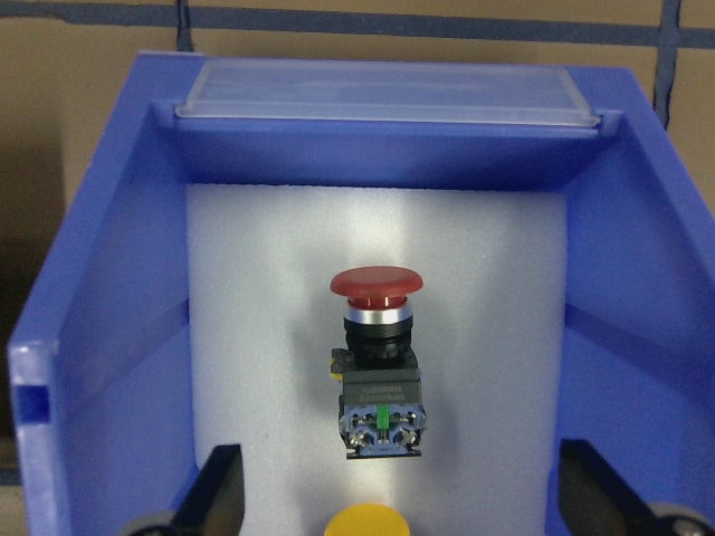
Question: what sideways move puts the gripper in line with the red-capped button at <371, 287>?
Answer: Left 0.007 m

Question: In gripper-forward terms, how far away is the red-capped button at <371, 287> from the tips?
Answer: Around 0.052 m

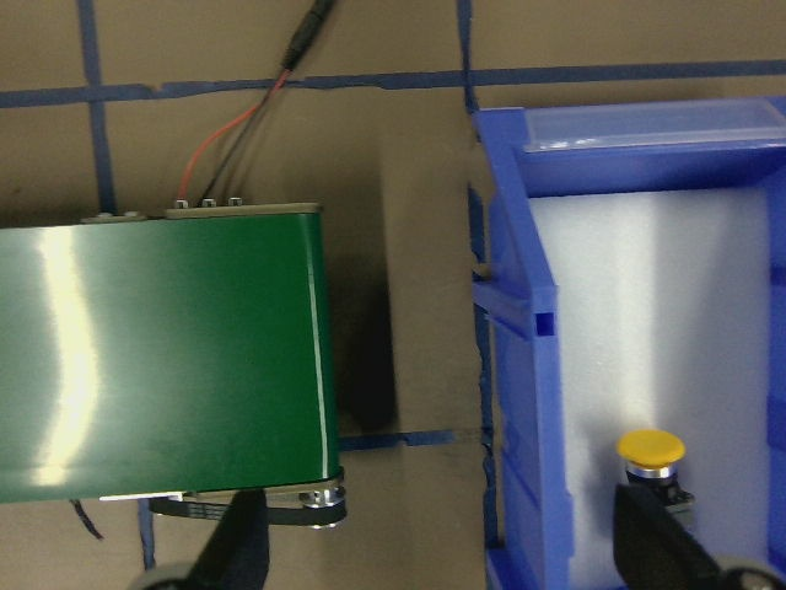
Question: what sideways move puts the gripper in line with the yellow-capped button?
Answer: Right 0.146 m

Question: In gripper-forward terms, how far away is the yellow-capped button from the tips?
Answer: Around 0.184 m

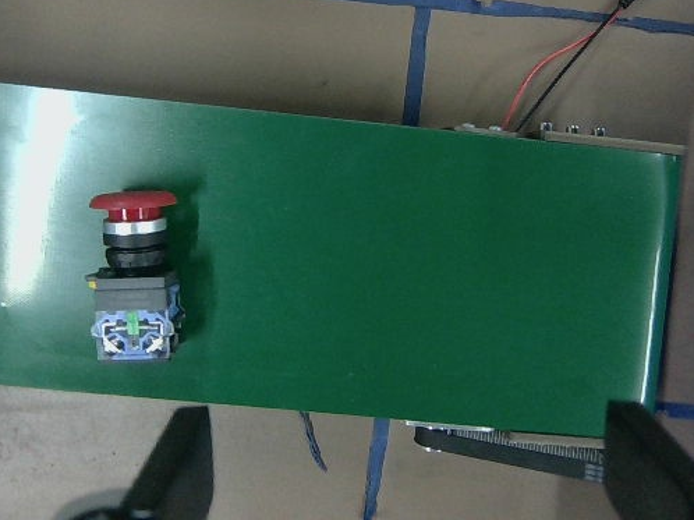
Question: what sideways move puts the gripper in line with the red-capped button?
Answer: Left 0.119 m

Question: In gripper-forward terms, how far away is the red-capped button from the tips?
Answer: Around 0.153 m

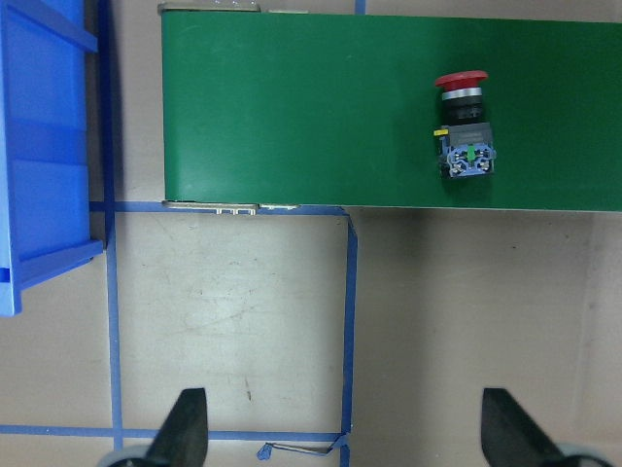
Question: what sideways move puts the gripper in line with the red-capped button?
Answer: Right 0.100 m

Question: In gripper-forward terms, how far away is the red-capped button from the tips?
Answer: Around 0.203 m

